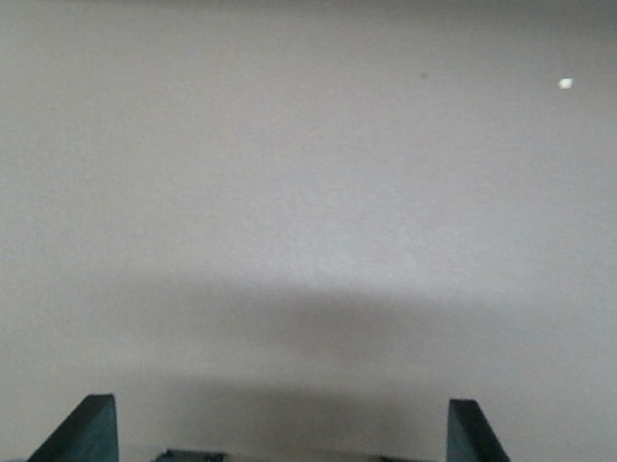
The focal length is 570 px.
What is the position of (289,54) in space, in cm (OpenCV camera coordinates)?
(-1.1, -10.5, 33.0)

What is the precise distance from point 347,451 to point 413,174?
15.6 centimetres

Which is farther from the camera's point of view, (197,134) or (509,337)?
(197,134)

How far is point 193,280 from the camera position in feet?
1.058

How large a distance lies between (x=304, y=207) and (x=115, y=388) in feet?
0.478

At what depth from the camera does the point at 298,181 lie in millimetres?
323

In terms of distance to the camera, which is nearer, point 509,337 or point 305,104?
point 509,337

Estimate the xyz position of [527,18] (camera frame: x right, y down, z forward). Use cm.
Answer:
(12.9, -12.5, 32.2)

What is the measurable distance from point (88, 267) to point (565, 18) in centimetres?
31.3

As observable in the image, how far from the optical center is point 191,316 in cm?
32.1

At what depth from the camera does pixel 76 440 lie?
12.9 cm

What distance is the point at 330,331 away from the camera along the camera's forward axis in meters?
0.314

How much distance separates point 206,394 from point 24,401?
104 mm

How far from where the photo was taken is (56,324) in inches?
12.84

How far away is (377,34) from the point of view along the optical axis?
1.075 ft

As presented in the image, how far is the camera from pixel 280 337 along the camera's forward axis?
316 millimetres

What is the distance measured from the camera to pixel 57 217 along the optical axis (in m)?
0.332

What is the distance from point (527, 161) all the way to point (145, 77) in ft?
0.749

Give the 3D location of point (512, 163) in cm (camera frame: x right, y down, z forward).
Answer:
(11.6, -3.8, 31.5)

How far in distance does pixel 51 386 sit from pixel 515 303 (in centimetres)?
26.3
